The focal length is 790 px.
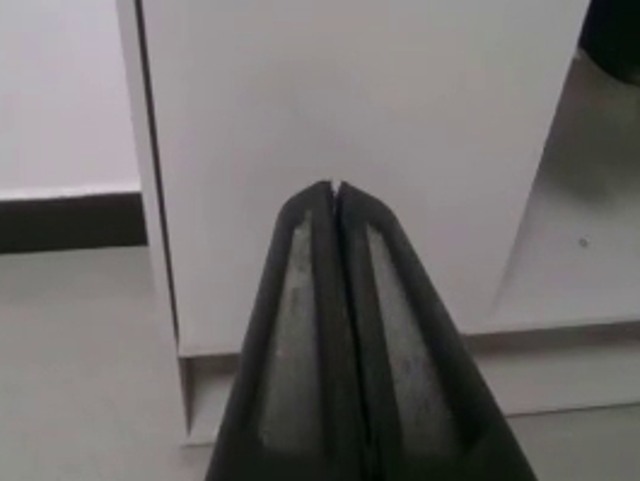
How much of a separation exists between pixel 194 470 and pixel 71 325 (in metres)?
0.158

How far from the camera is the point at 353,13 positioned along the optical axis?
0.338 m

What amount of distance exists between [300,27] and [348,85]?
3.9cm

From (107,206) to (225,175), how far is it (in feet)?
0.941

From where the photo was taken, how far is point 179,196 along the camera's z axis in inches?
15.21

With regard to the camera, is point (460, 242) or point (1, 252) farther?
point (1, 252)

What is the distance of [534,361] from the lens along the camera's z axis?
2.037ft

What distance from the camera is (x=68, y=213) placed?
63.7cm

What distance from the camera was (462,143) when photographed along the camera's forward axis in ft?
1.310

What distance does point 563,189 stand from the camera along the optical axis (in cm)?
60.0

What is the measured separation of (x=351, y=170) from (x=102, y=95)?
0.880ft

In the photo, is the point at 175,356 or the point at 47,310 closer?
the point at 175,356

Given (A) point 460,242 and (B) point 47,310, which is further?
(B) point 47,310

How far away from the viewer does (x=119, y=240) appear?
662 millimetres

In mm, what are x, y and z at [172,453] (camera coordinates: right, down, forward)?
(-106, 151, 553)

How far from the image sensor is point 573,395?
609mm

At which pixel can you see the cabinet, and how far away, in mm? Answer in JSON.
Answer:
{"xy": [373, 18], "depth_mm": 342}

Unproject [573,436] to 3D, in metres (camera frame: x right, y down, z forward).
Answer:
(0.187, 0.145, 0.595)
